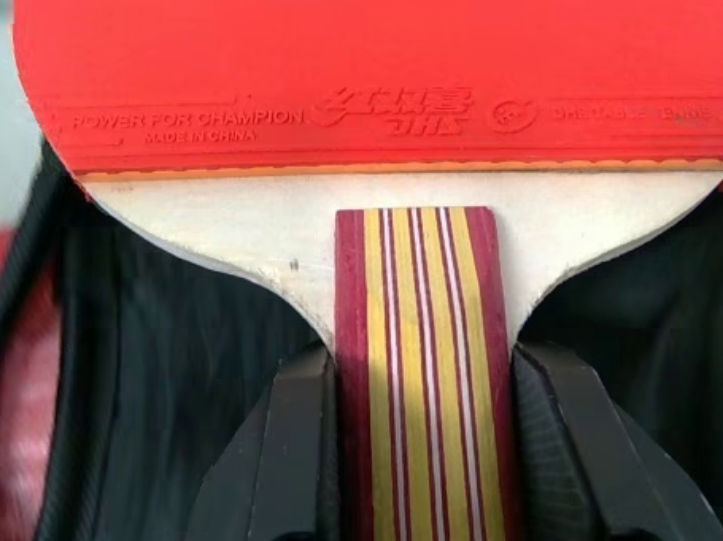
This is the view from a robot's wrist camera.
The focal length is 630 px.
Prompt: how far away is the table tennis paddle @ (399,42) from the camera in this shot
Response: 11 cm

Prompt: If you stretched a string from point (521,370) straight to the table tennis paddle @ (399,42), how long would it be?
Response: 6 cm

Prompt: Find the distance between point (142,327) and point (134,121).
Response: 5 cm

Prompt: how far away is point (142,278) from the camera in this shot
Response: 14 cm

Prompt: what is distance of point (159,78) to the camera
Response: 11 cm

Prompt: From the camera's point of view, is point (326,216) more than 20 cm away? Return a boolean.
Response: false

